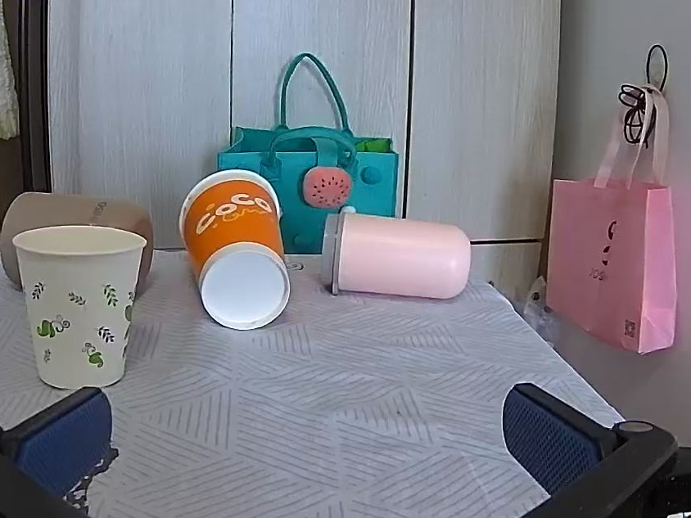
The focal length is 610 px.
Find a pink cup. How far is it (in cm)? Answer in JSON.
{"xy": [401, 257], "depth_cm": 46.9}
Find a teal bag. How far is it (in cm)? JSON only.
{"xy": [307, 183], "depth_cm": 97.3}
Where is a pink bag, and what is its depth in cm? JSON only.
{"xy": [614, 249], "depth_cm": 94.5}
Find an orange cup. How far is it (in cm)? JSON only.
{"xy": [237, 249], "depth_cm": 40.1}
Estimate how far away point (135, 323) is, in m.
0.411
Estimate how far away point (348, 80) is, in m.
1.167
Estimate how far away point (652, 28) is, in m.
0.915
